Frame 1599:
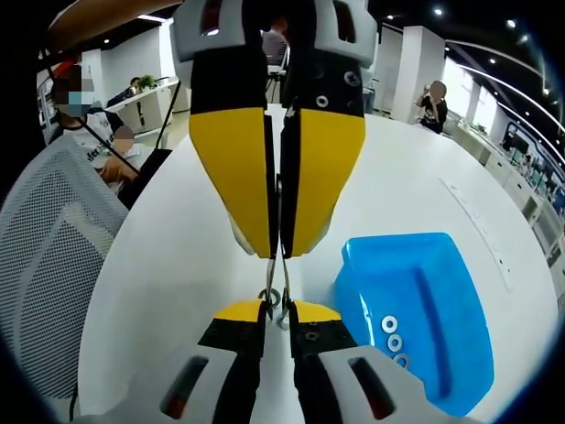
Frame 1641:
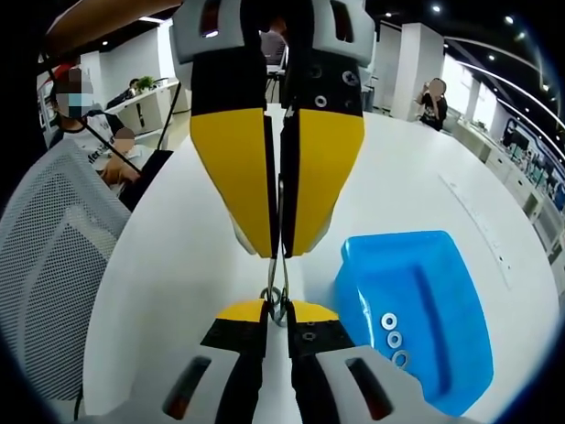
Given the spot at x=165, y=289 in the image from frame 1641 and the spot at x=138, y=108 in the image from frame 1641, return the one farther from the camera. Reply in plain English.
My answer is the spot at x=138, y=108 in the image from frame 1641.
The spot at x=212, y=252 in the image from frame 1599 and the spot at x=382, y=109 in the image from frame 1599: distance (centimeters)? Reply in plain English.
496.1 centimetres
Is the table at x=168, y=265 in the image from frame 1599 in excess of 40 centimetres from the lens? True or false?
False
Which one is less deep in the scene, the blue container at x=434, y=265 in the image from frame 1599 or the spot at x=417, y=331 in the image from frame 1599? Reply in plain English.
Going with the spot at x=417, y=331 in the image from frame 1599.
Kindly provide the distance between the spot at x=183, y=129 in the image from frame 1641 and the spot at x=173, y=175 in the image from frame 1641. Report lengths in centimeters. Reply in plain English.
Roughly 289.8 centimetres.
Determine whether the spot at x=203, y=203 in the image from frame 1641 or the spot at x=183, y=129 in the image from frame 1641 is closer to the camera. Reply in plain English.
Looks like the spot at x=203, y=203 in the image from frame 1641.
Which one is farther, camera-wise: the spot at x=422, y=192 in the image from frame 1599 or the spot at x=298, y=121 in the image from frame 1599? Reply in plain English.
The spot at x=422, y=192 in the image from frame 1599 is deeper.
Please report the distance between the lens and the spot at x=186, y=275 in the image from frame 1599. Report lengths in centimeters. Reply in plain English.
15.7 centimetres or so.
